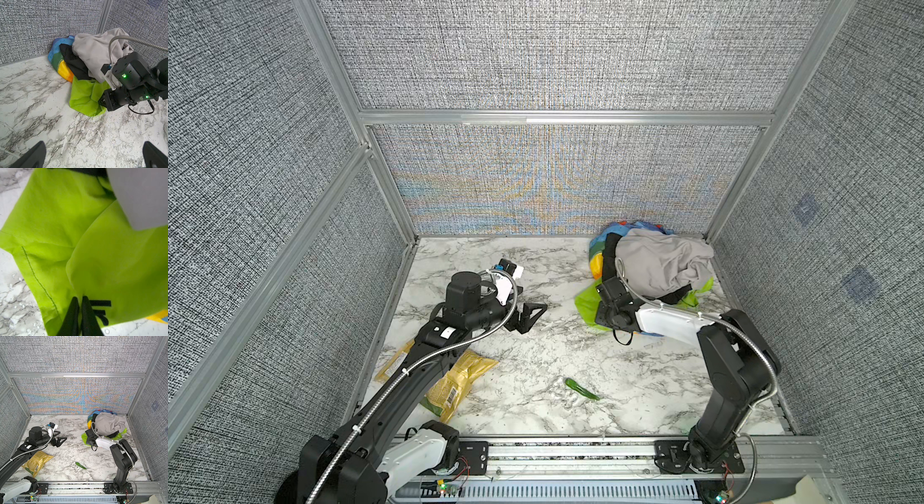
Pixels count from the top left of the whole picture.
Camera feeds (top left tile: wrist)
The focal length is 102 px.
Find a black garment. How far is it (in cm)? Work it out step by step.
Pixel: (73, 61)
Edges: (60, 44), (87, 79)
Size in pixels = √((87 − 60)² + (79 − 44)²) = 44 px
Physical size ≈ 21.8 cm
Distance = focal length × physical size ÷ size in pixels = 102 × 21.8 ÷ 44 = 50.5 cm
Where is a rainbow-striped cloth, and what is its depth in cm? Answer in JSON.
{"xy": [57, 58], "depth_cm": 47.7}
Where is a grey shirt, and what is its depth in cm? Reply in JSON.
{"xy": [94, 48], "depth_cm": 43.7}
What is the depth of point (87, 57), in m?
0.425
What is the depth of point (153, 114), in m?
0.504
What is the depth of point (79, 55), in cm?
44.4
